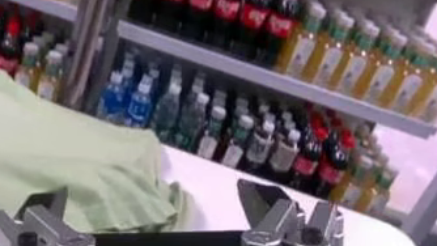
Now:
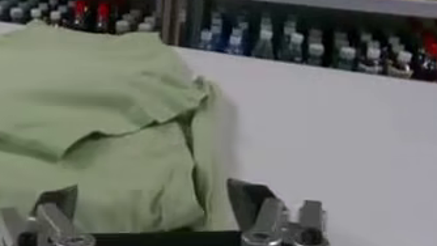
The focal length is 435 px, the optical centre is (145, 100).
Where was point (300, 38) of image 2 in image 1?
[205, 99]
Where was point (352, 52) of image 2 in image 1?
[250, 122]
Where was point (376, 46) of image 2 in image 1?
[271, 119]
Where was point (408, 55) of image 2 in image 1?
[297, 134]
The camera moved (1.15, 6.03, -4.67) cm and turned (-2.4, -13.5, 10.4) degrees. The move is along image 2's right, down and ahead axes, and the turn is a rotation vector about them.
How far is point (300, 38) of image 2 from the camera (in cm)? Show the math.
In image 1: (205, 99)
Lens distortion: small
With the camera's turn undone = (205, 99) rotated by (2.4, 13.5, -10.4) degrees = (312, 59)
Shift in y = 59 - 38 = 21 px
Pixels from centre = 59 - 100 = -41 px
Depth = (focal length * move down - pixels from centre * move ahead) / shift = (435 * 6.03 - (-41) * (-4.67)) / 21 = (2623.05 - 191.47) / 21 = 2431.58 / 21 = 115.8 cm
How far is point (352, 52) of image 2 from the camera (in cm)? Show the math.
In image 1: (250, 122)
Lens distortion: small
With the camera's turn undone = (250, 122) rotated by (2.4, 13.5, -10.4) degrees = (368, 74)
Shift in y = 74 - 52 = 22 px
Pixels from centre = 74 - 100 = -26 px
Depth = (focal length * move down - pixels from centre * move ahead) / shift = (435 * 6.03 - (-26) * (-4.67)) / 22 = (2623.05 - 121.42) / 22 = 2501.63 / 22 = 113.7 cm
